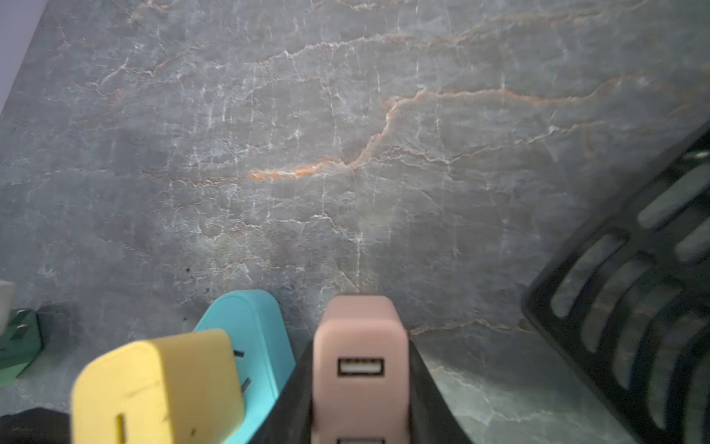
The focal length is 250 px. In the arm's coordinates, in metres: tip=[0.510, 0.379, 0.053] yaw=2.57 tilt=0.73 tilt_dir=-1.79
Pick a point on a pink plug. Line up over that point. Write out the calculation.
Pink plug: at (359, 369)
Spot straight below the gripper: (357, 359)
Offset right in the picture ≈ 0.009 m
Offset up in the picture ≈ 0.006 m, ignoring height (the point only appears below the landing spot because of the viewpoint)
Picture right, in the arm's axes = (cos(yaw), sin(yaw)) = (cos(2.57), sin(2.57)) = (-0.841, 0.541)
Picture up, in the arm's axes = (-sin(yaw), cos(yaw)) = (-0.541, -0.841)
Move = offset right · picture right + offset up · picture up = 0.009 · (-0.841, 0.541) + 0.006 · (-0.541, -0.841) = (-0.011, 0.000) m
Target = tip + move = (0.510, 0.379) + (-0.011, 0.000) = (0.499, 0.379) m
Distance to move = √((-0.011)² + 0.000²) = 0.011 m
Lined up before the move (within 0.02 m)? 0.011 < 0.02, so yes
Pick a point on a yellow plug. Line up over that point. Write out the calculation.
Yellow plug: at (157, 392)
Spot straight below the gripper: (357, 359)
Offset right in the picture ≈ -0.051 m
Offset up in the picture ≈ -0.003 m
Picture right, in the arm's axes = (cos(yaw), sin(yaw)) = (cos(2.57), sin(2.57)) = (-0.841, 0.541)
Picture up, in the arm's axes = (-sin(yaw), cos(yaw)) = (-0.541, -0.841)
Move = offset right · picture right + offset up · picture up = -0.051 · (-0.841, 0.541) + (-0.003) · (-0.541, -0.841) = (0.045, -0.025) m
Target = tip + move = (0.510, 0.379) + (0.045, -0.025) = (0.555, 0.354) m
Distance to move = √(0.045² + (-0.025)²) = 0.051 m
Lined up before the move (within 0.02 m)? 0.051 ≥ 0.02, so no
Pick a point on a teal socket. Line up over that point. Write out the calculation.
Teal socket: at (250, 326)
Spot straight below the gripper: (357, 359)
Offset right in the picture ≈ -0.054 m
Offset up in the picture ≈ 0.007 m
Picture right, in the arm's axes = (cos(yaw), sin(yaw)) = (cos(2.57), sin(2.57)) = (-0.841, 0.541)
Picture up, in the arm's axes = (-sin(yaw), cos(yaw)) = (-0.541, -0.841)
Move = offset right · picture right + offset up · picture up = -0.054 · (-0.841, 0.541) + 0.007 · (-0.541, -0.841) = (0.042, -0.035) m
Target = tip + move = (0.510, 0.379) + (0.042, -0.035) = (0.552, 0.344) m
Distance to move = √(0.042² + (-0.035)²) = 0.055 m
Lined up before the move (within 0.02 m)? 0.055 ≥ 0.02, so no
